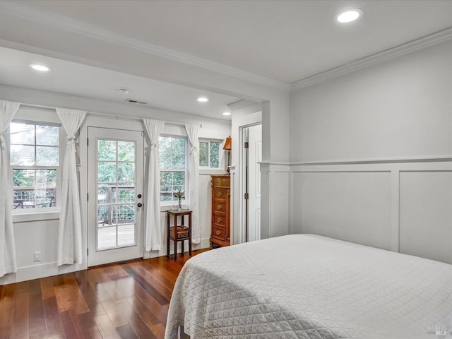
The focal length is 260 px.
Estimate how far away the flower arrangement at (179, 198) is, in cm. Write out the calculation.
Opposite edges: (179, 189), (180, 209)
True span ~ 34.2 cm
Apparent span = sqrt((180 - 179)**2 + (209 - 189)**2) = 20 px
Distance = focal length * true span / apparent span = 260 * 34.2 / 20 = 444.6 cm
